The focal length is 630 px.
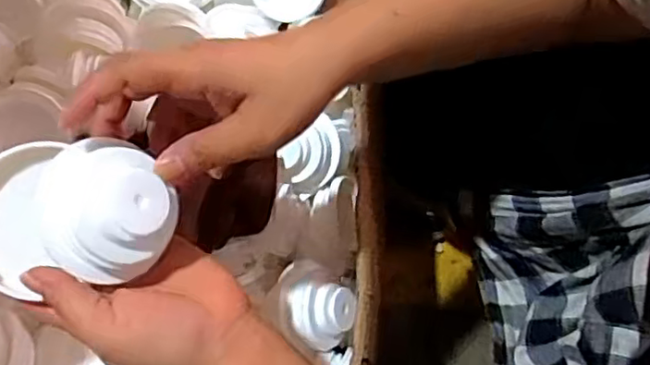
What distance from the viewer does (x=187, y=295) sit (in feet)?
1.047

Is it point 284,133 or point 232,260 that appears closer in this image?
point 284,133

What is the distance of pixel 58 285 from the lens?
301 mm

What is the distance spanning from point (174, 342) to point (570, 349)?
359 mm

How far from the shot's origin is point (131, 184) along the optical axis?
298mm

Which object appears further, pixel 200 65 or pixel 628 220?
pixel 628 220

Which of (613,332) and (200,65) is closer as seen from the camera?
(200,65)

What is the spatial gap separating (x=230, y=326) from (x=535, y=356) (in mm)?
324

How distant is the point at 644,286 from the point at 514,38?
190 millimetres

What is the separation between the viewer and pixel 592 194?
0.495 metres

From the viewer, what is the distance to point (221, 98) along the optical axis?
0.309m

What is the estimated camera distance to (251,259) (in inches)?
19.75

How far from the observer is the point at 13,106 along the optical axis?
448 mm

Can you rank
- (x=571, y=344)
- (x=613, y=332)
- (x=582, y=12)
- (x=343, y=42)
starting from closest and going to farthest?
(x=343, y=42)
(x=582, y=12)
(x=613, y=332)
(x=571, y=344)

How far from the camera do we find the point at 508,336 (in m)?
0.593

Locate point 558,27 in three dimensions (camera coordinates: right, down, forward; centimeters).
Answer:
(14.0, -9.5, 39.2)

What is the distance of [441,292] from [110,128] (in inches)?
24.12

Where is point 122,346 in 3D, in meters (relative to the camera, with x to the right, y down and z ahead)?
(-0.095, 0.077, 0.292)

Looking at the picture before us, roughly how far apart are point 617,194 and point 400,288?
412 millimetres

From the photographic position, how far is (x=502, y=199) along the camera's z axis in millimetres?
567

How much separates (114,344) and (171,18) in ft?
1.031

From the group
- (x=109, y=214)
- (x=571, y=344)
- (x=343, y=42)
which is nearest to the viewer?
(x=109, y=214)

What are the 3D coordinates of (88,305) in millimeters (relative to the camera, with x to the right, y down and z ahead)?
(-113, 59, 297)
